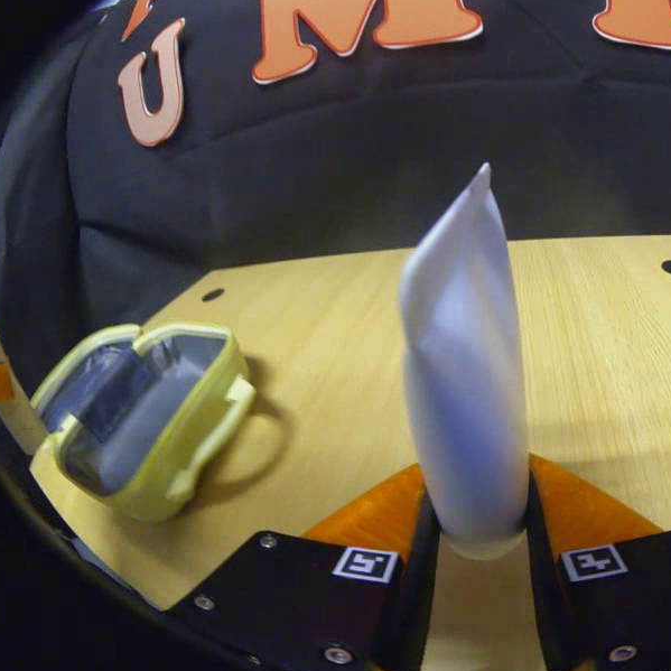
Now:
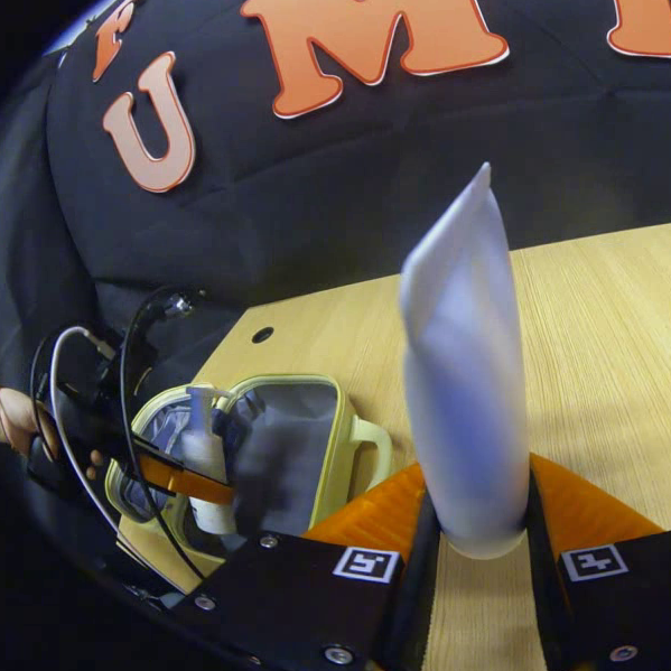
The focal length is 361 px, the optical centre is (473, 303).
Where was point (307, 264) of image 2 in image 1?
[265, 232]
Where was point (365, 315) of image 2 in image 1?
[307, 289]
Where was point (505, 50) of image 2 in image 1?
[478, 27]
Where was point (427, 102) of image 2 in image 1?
[394, 74]
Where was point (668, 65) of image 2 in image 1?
[661, 57]
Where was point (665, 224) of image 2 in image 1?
[646, 235]
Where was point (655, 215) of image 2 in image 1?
[635, 223]
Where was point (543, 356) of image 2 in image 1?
hidden
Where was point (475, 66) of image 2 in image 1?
[445, 41]
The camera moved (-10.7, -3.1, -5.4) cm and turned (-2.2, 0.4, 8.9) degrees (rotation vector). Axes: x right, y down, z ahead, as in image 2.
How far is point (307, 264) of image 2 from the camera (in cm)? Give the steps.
Match in image 1: (265, 232)
Lens distortion: too large to triangulate
Estimated depth ≈ 67.3 cm
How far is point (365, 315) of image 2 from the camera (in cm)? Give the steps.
Match in image 1: (307, 289)
Lens distortion: too large to triangulate
Estimated depth ≈ 63.4 cm
